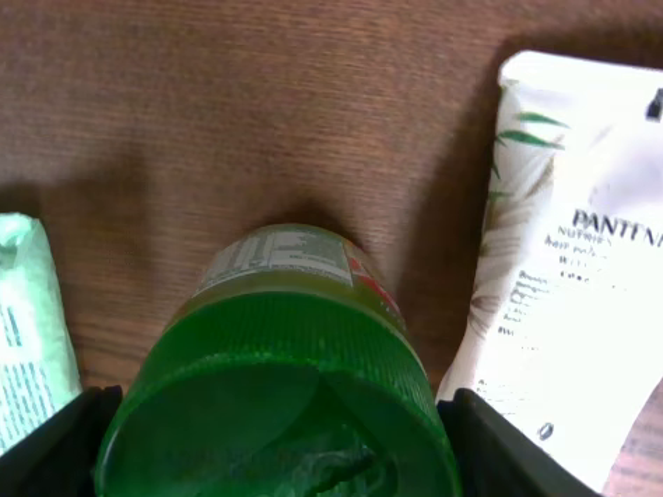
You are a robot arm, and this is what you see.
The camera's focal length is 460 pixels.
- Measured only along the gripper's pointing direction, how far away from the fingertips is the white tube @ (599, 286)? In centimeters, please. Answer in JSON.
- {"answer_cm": 3}
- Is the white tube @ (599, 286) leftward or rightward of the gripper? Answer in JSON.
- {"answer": "right"}
